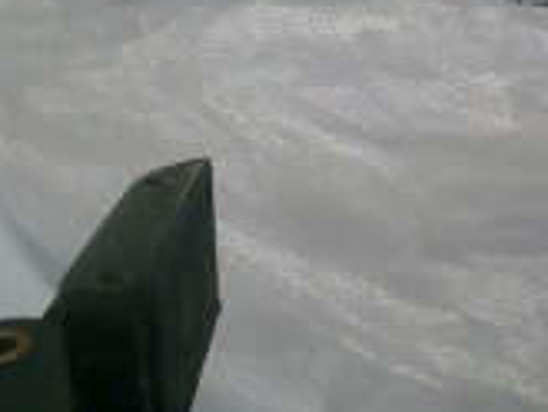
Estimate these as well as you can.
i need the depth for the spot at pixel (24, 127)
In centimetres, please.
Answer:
14.6 centimetres
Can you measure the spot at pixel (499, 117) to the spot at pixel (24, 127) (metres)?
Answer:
0.091 metres
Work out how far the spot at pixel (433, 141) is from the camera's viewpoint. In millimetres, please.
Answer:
122 millimetres
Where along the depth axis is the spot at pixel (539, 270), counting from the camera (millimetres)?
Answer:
119 millimetres
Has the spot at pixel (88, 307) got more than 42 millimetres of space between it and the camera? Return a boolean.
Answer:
True
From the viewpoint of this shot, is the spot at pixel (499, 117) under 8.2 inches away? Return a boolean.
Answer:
True
